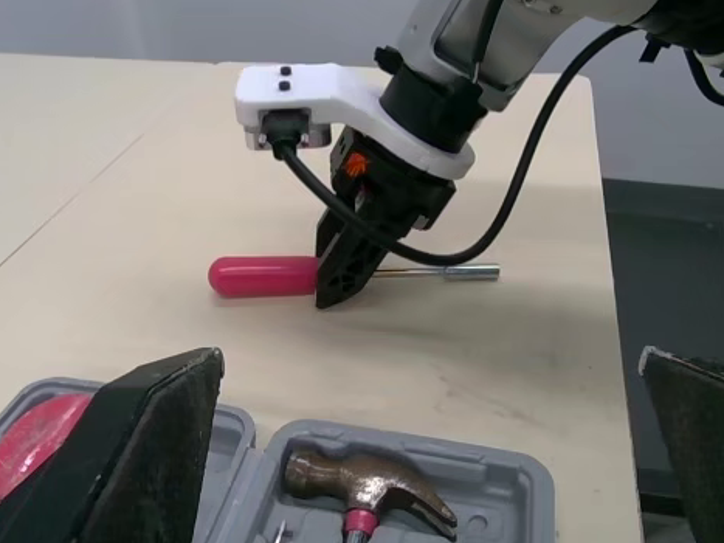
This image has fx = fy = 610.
Which object, the spot at pixel (34, 387) or the spot at pixel (693, 495), has more distance to the camera? -> spot at pixel (34, 387)
Are the camera and the spot at pixel (538, 377) separated by more than 0.41m? -> no
What is the distance between the camera and the spot at pixel (597, 331)? Measure in m. A rough figure will do. Just the number. -> 0.34
How far is the spot at pixel (507, 470) located from the spot at pixel (538, 377)? Measure in m. A rough figure will do. Just the number. -> 0.08
The spot at pixel (507, 470) and the spot at pixel (211, 402): which one is nearer to the camera? -> spot at pixel (211, 402)
What depth would a depth sensor at the camera report for the spot at pixel (158, 332)? Measure in m. A rough figure will do. Just the number. -> 0.36
